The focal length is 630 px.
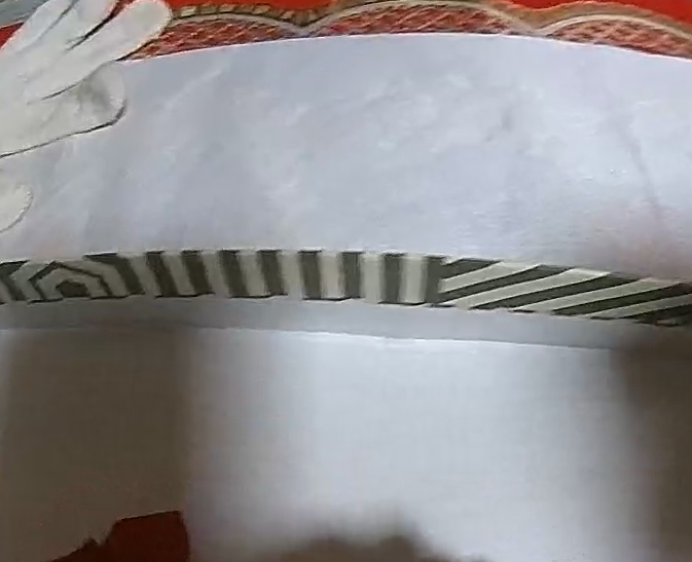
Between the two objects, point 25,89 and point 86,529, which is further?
point 25,89

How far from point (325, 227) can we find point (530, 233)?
2.63 inches

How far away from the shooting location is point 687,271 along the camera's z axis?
194 millimetres

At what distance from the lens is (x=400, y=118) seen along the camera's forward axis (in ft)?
0.780

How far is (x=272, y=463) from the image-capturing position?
0.525ft

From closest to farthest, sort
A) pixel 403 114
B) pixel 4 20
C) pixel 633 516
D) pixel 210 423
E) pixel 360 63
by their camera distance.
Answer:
1. pixel 633 516
2. pixel 210 423
3. pixel 403 114
4. pixel 360 63
5. pixel 4 20

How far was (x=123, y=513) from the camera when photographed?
0.155 meters

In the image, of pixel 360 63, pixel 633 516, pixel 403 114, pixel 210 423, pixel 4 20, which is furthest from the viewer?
pixel 4 20

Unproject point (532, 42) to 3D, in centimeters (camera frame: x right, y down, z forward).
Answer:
(7.9, -11.3, 26.8)

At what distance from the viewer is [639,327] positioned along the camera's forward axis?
0.161 meters

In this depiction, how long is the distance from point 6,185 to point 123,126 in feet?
0.174

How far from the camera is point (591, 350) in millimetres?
173

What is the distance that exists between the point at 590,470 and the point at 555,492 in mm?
12

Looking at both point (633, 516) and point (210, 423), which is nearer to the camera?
point (633, 516)

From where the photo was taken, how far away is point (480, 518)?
0.487ft

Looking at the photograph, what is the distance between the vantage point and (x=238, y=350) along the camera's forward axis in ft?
0.587

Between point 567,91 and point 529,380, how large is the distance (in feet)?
0.461

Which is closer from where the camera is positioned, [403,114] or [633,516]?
[633,516]

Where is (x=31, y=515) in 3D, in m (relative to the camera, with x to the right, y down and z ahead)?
(-0.093, 0.060, 0.156)

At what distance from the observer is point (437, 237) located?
203 mm

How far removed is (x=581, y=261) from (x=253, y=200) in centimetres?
11.1

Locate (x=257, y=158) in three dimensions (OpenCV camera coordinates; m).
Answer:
(-0.033, -0.045, 0.229)

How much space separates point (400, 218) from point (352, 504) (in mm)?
97
